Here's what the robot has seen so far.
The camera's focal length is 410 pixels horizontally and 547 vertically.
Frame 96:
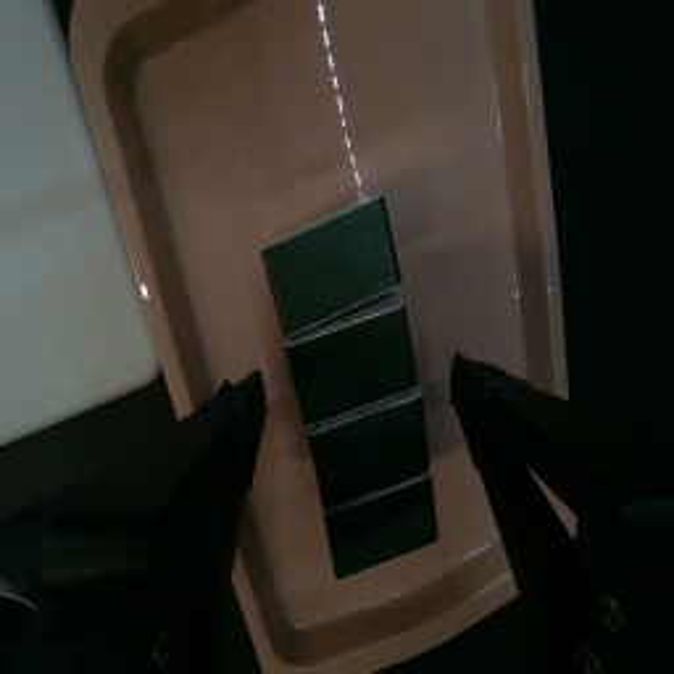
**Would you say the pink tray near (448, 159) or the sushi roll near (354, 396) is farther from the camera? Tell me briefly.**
That would be the pink tray.

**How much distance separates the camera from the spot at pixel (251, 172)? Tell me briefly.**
Looks like 6.1 inches.

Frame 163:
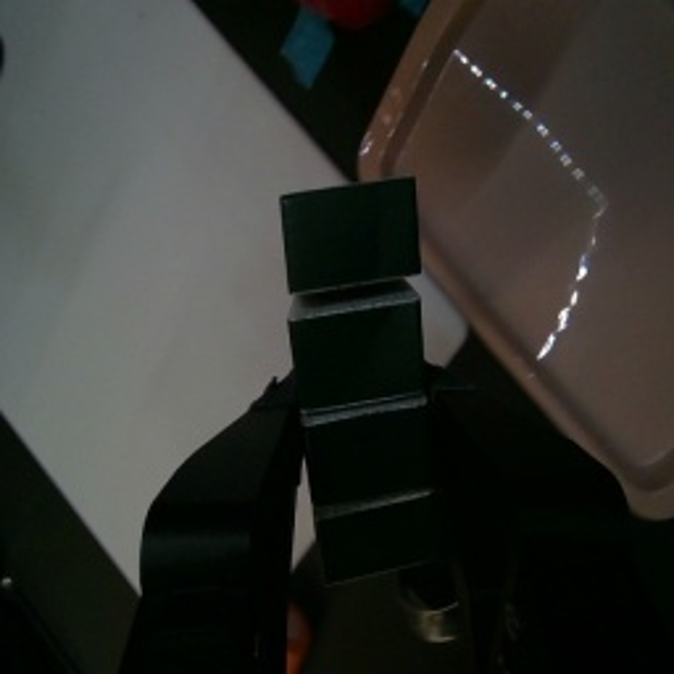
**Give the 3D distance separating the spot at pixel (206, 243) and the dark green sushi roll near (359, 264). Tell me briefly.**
roughly 7.8 inches

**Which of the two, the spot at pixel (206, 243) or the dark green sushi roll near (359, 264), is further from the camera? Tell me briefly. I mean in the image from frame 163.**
The spot at pixel (206, 243) is farther.

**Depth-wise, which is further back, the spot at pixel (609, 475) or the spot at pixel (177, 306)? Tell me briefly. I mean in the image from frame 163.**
the spot at pixel (177, 306)

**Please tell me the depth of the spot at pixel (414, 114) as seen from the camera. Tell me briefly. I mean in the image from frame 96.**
Roughly 6.4 inches.

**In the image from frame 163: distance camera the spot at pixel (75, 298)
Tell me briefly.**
The camera is 12.2 inches from the spot at pixel (75, 298).

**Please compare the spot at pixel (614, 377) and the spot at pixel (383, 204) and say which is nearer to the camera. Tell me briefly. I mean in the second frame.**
The spot at pixel (383, 204) is nearer the lens.

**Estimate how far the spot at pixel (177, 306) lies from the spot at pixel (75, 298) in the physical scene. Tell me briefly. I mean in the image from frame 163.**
About 3.6 inches.

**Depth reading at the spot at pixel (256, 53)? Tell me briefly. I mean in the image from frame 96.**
Estimated at 5.9 inches.

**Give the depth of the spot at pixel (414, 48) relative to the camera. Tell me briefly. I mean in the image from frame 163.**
It's about 8.9 inches away.

